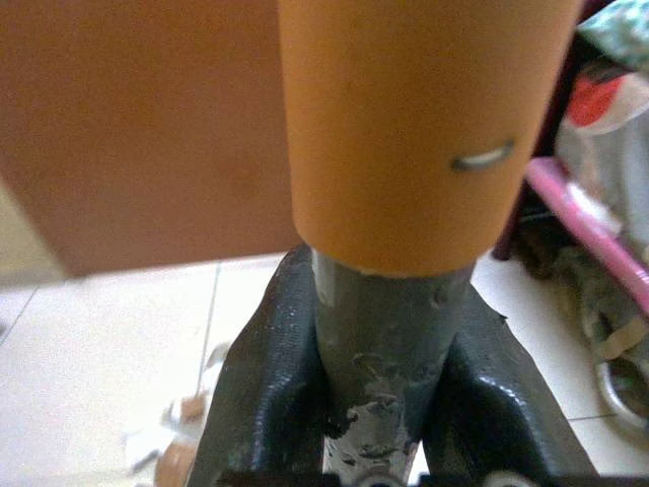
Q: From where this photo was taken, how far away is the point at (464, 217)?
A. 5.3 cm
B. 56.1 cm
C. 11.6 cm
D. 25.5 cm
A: A
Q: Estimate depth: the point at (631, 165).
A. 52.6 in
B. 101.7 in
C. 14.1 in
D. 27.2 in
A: D
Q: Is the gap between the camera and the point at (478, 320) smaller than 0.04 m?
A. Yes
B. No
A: B
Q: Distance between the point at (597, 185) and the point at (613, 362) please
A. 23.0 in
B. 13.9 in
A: B
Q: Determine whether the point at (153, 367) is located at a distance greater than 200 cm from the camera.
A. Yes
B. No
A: B
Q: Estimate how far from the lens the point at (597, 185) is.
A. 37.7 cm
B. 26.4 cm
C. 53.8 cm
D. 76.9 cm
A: D
